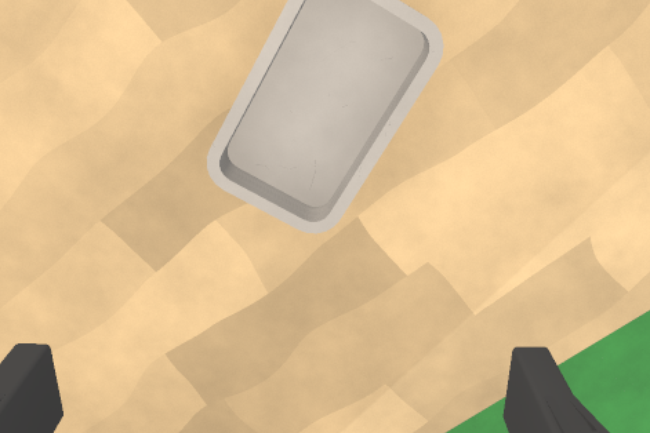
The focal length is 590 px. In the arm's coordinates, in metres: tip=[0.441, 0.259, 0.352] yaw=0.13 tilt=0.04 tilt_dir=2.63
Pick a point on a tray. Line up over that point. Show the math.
Tray: at (323, 98)
Going straight down, the gripper lands at: (326, 112)
Error right in the picture: about -0.002 m
Error up in the picture: about 0.009 m
Picture right, in the arm's axes = (cos(yaw), sin(yaw)) = (cos(0.13), sin(0.13)) = (0.992, 0.130)
Picture up, in the arm's axes = (-sin(yaw), cos(yaw)) = (-0.130, 0.992)
Move = error right * picture right + error up * picture up = -0.002 * (0.992, 0.130) + 0.009 * (-0.130, 0.992) = (-0.003, 0.009) m
Goal = tip + move = (0.441, 0.259) + (-0.003, 0.009) = (0.438, 0.268) m
Length of the move = sqrt((-0.003)^2 + 0.009^2) = 0.009 m
Already lined up (within 0.02 m)? 0.009 < 0.02, so yes
